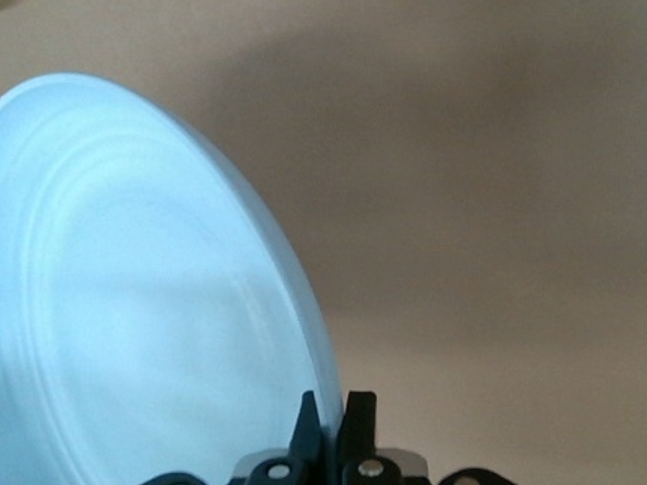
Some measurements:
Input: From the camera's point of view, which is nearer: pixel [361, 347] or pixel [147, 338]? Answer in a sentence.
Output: The closer one is pixel [147, 338].
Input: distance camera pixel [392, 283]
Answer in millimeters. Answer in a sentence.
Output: The depth is 439 millimeters.
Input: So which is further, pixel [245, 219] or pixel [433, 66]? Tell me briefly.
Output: Probably pixel [433, 66].
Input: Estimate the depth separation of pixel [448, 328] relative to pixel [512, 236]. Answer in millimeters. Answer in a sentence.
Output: Depth difference is 57 millimeters.
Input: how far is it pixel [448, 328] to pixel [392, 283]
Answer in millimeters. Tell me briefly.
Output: Approximately 54 millimeters.
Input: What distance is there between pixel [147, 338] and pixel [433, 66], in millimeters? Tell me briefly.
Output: Best guess: 234 millimeters.
